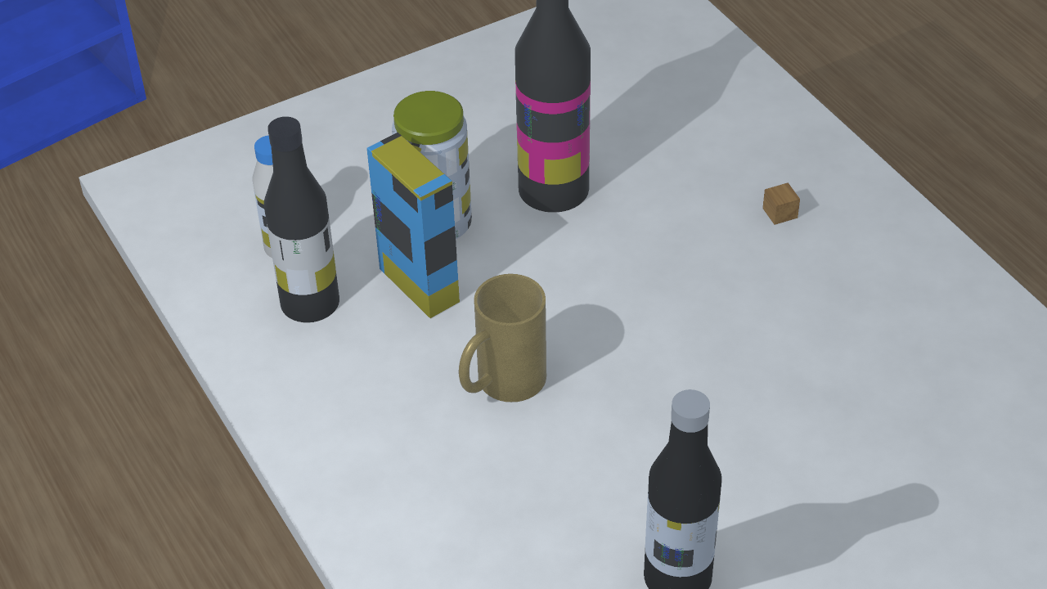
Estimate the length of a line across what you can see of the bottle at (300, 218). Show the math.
True span ≈ 5.9 cm
Edge pixels: (266, 224), (328, 214)
Apparent span = √((328 - 266)² + (224 - 214)²) = 63 px
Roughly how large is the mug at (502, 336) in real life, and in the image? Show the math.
True span ≈ 12.3 cm
Edge pixels: (502, 274), (502, 401)
Apparent span = 401 - 274 = 127 px
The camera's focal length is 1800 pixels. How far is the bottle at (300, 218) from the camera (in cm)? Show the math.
Distance = focal length × true span / apparent span = 1800 × 5.9 / 63 = 168.6 cm
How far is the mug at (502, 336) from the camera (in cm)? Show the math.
Distance = focal length × true span / apparent span = 1800 × 12.3 / 127 = 174.3 cm
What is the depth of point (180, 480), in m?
2.57
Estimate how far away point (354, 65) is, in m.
3.22
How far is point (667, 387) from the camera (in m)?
1.73
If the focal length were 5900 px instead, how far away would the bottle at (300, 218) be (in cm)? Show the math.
Distance = focal length × true span / apparent span = 5900 × 5.9 / 63 = 552.5 cm
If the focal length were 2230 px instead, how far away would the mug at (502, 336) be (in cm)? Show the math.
Distance = focal length × true span / apparent span = 2230 × 12.3 / 127 = 216.0 cm
